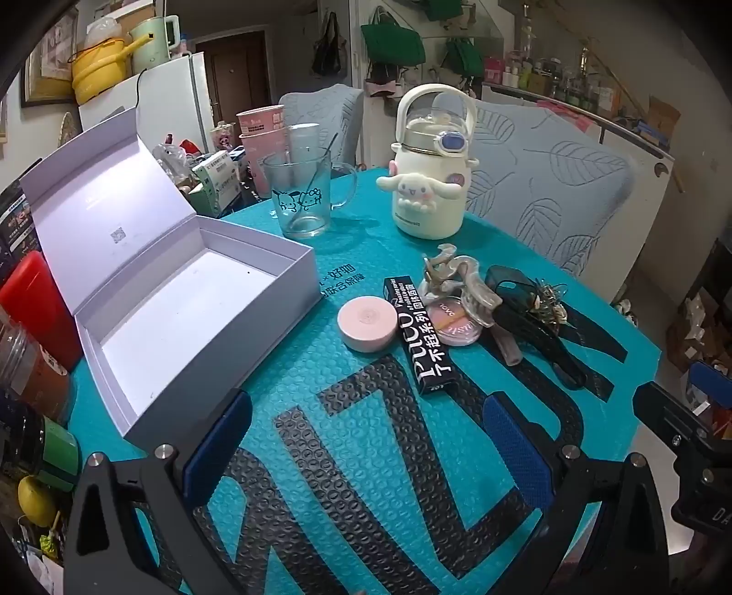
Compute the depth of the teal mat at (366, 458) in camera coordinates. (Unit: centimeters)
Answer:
17.2 centimeters
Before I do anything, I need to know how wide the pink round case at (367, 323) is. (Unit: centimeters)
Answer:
4.8 centimeters
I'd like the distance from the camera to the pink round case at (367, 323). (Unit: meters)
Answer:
0.227 meters
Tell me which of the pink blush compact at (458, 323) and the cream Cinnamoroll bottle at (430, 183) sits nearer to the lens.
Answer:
the pink blush compact
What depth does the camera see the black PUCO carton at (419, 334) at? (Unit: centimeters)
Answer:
22.0 centimeters
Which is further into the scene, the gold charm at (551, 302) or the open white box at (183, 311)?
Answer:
the open white box
